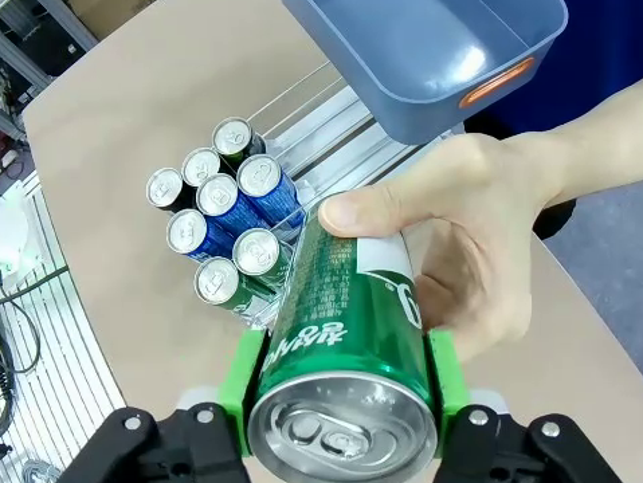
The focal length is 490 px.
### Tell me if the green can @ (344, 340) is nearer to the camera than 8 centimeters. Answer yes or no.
no

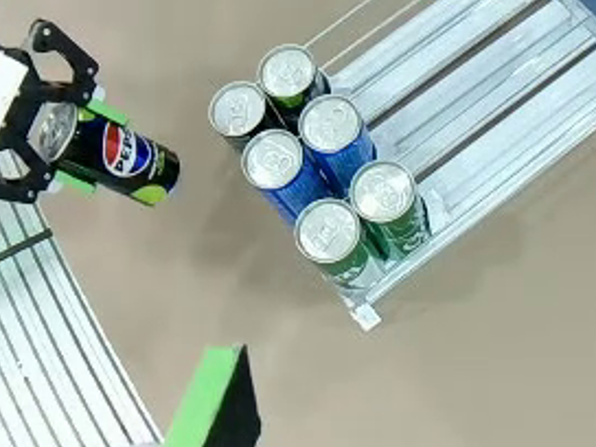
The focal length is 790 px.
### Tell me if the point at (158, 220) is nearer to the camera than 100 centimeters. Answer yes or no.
yes

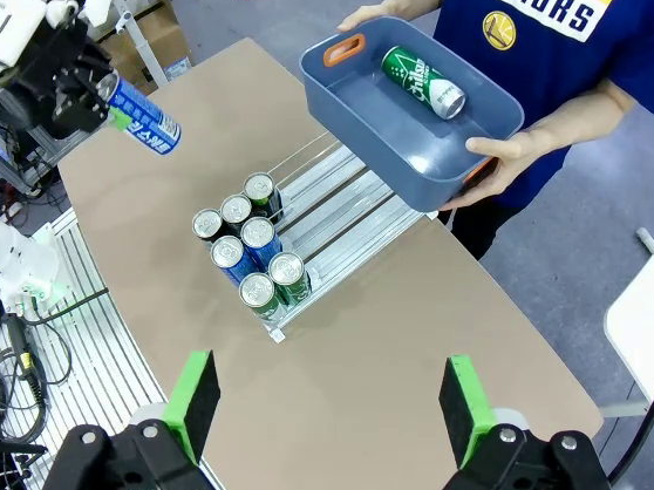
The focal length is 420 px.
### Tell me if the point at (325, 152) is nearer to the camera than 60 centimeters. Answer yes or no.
no

